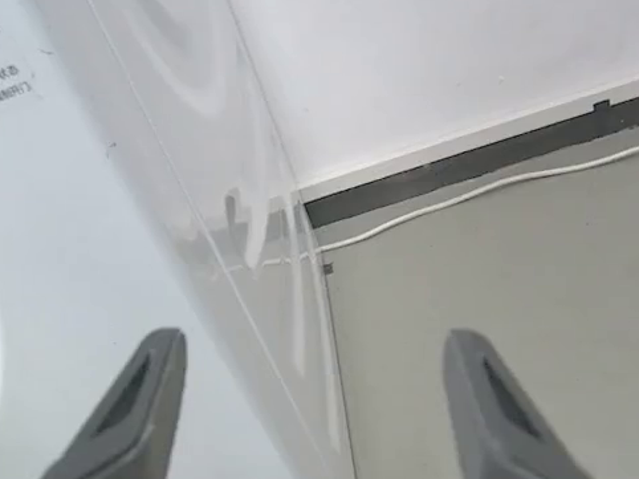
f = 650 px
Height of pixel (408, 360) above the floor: 0.0 cm
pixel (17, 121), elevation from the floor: 44.0 cm
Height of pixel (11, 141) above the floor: 43.5 cm
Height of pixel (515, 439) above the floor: 43.4 cm
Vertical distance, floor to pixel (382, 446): 0.0 cm
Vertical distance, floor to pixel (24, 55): 46.0 cm
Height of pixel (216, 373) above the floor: 29.7 cm
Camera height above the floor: 51.1 cm
